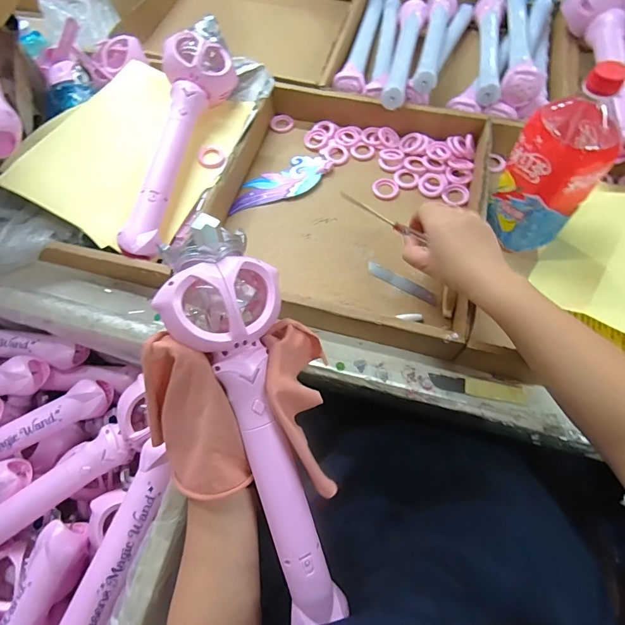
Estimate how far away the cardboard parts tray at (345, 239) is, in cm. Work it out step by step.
Edges: (227, 166), (481, 214)
Real size: about 36.1 cm
Size in the image = sqrt((481 - 227)^2 + (214 - 166)^2) = 258 px
Focal length: about 390 px
Distance from the camera = focal length * real size / size in the image = 390 * 36.1 / 258 = 54.6 cm
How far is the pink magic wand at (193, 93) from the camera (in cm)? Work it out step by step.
Edges: (202, 34), (148, 258)
Real size: about 31.3 cm
Size in the image = sqrt((202 - 148)^2 + (258 - 34)^2) = 230 px
Distance from the camera = focal length * real size / size in the image = 390 * 31.3 / 230 = 53.1 cm
